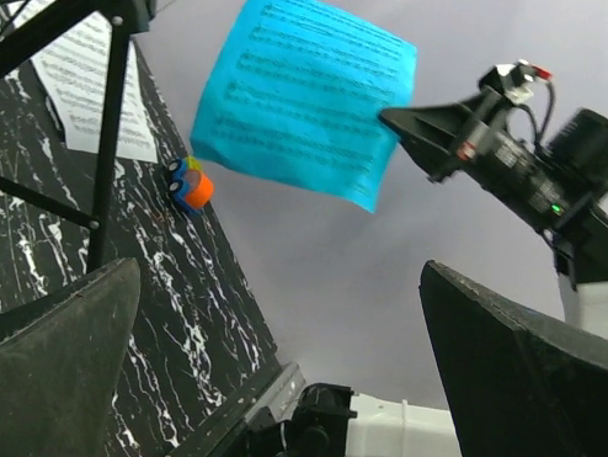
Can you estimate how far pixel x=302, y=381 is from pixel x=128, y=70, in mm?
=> 640
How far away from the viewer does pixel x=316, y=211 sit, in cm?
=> 87.7
